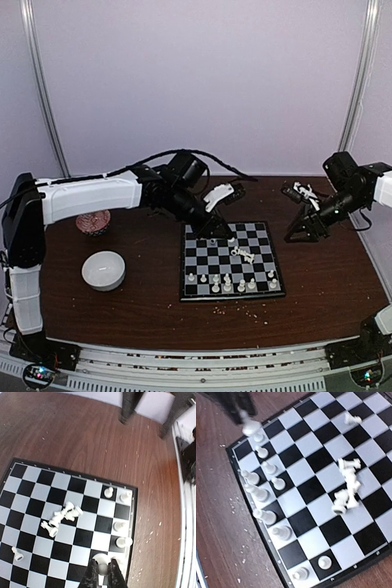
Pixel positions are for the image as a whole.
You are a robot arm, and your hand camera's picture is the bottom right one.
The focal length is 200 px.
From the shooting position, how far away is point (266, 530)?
0.27 meters

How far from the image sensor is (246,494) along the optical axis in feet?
0.99

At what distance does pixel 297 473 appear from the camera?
0.929 feet

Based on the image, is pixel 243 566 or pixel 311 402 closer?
pixel 243 566

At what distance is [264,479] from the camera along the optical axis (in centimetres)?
29.8

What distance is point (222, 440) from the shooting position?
14.86 inches

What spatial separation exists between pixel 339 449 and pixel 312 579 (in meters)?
0.18

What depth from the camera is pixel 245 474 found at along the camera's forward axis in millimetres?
278

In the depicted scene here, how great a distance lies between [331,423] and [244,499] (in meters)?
0.17

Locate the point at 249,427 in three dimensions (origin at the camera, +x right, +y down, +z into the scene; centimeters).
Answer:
(-3.7, -5.2, 16.3)

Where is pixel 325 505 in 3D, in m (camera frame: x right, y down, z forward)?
(0.040, 0.020, 0.258)

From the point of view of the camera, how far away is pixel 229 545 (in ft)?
1.00

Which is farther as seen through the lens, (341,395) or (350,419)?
(341,395)

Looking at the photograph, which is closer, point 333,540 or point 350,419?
point 333,540

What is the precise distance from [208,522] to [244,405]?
0.814 ft

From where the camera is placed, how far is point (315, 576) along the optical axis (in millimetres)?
235

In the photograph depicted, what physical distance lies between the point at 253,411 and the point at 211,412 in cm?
33.4
